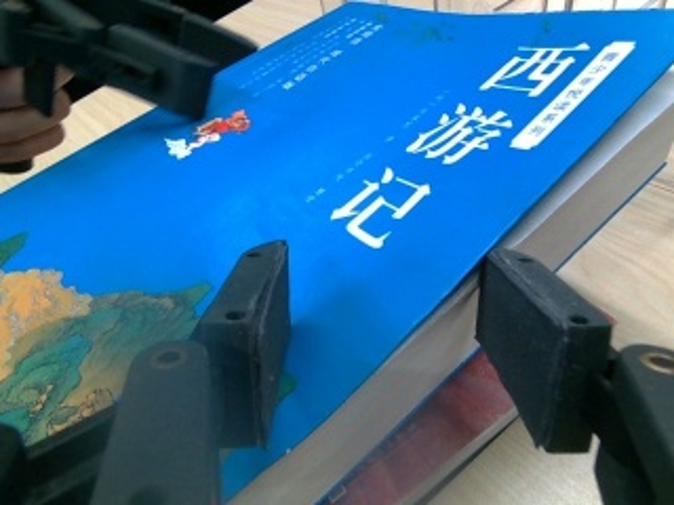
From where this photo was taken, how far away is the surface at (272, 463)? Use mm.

The camera is 77 millimeters from the surface at (272, 463).

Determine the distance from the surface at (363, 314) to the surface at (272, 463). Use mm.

It's about 40 millimeters.

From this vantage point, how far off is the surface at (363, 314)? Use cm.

The surface at (363, 314) sits about 10.7 centimeters away.

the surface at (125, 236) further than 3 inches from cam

Yes.

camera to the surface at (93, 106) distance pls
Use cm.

It's 46.8 centimeters away.

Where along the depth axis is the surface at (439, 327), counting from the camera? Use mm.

The surface at (439, 327) sits about 93 millimeters away.

